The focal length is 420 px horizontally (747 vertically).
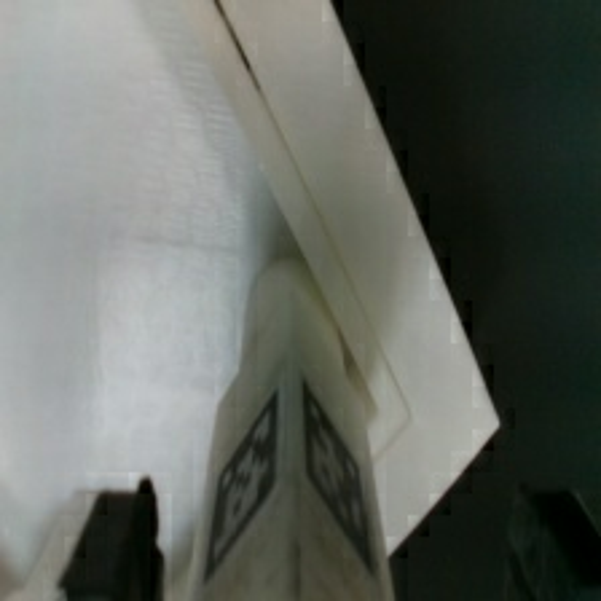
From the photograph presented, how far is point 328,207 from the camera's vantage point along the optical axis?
11.1cm

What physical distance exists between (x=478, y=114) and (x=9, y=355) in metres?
0.164

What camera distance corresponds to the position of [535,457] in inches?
6.60

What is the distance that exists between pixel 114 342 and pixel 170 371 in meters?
0.020

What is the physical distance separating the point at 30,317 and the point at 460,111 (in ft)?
0.483

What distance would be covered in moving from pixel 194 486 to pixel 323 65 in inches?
4.13

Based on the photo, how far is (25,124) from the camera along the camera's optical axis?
12.9 cm

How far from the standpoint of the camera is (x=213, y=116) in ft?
0.430

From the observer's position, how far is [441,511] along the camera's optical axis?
0.171m

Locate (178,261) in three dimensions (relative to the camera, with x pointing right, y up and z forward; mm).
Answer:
(-42, 6, 142)

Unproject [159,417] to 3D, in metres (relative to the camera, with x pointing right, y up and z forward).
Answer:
(-0.053, -0.025, 0.155)

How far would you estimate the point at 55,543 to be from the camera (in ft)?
0.540

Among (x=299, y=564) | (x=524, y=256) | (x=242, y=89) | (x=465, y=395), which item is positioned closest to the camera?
(x=299, y=564)

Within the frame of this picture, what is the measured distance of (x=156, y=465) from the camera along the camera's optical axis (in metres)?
0.159

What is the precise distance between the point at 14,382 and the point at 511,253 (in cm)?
17.5

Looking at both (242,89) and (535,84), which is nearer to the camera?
(242,89)

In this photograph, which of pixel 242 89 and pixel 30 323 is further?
pixel 30 323

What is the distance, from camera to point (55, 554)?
166 mm

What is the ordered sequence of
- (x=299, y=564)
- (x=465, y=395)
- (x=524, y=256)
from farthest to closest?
(x=524, y=256)
(x=465, y=395)
(x=299, y=564)

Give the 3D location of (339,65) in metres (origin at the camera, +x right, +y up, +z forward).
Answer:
(0.008, 0.031, 0.103)

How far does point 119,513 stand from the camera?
0.076 meters

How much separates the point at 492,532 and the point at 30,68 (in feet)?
0.623

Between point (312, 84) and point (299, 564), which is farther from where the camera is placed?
point (312, 84)
